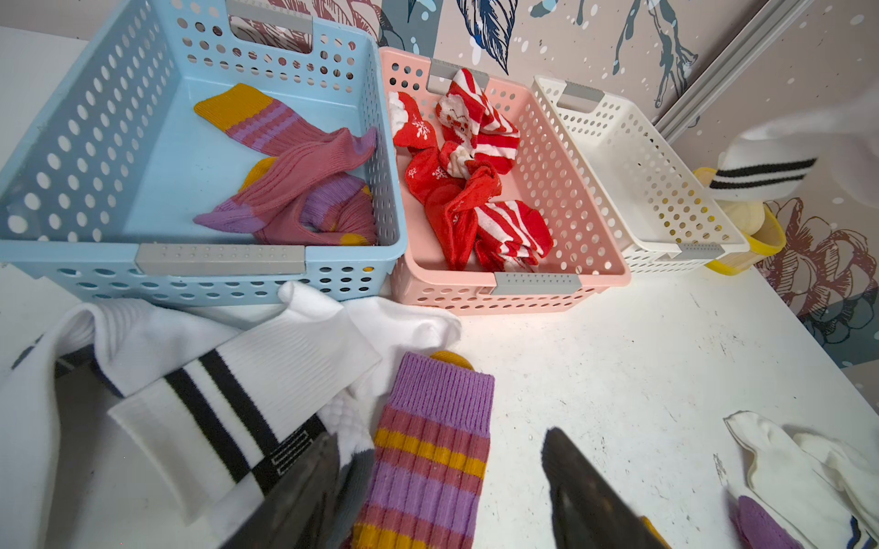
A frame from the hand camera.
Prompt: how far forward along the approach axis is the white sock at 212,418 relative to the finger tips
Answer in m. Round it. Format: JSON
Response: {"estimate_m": 0.06}

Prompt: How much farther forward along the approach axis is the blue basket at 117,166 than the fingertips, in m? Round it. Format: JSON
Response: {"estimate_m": 0.18}

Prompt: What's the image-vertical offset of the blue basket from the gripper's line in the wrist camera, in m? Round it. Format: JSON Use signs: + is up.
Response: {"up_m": 0.05}

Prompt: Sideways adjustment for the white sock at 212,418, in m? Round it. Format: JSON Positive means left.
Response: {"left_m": 0.13}

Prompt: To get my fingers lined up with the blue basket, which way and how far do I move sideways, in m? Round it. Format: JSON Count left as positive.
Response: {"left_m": 0.24}

